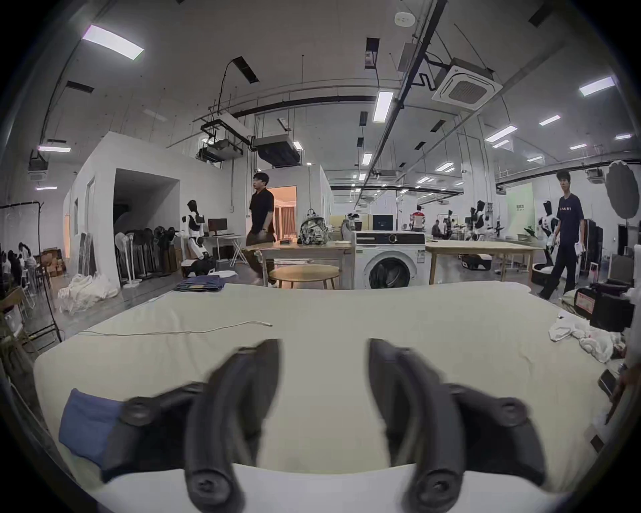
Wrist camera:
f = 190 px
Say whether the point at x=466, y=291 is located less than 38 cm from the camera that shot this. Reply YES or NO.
NO
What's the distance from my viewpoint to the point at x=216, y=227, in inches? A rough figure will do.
~195 in
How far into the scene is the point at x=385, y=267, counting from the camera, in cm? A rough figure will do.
~151 cm
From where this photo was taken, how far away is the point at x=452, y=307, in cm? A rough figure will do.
~65 cm
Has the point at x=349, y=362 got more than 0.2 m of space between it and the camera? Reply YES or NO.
YES
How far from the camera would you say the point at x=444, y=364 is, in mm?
~353 mm
